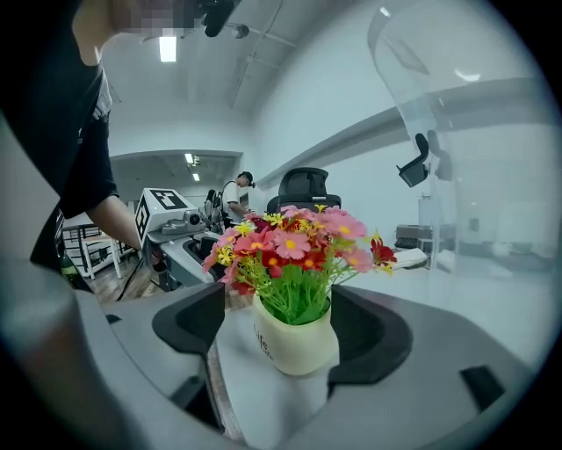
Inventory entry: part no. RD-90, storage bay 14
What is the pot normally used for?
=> It is used to hold plants or flowers.
Which is more close to camera, the flowers at 294,247 or the surface at 260,112?
=> flowers at 294,247
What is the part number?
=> RD-90
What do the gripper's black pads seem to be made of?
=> Rubber or soft plastic.
Tell me the distance from the camera to the surface at 250,279. Measure in millimeters. Just the number.
=> 115
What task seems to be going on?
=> A gripper seems to be picking up or placing a small pot of flowers.
whats closer to the camera the surface at 271,309 or the surface at 310,141
=> surface at 271,309
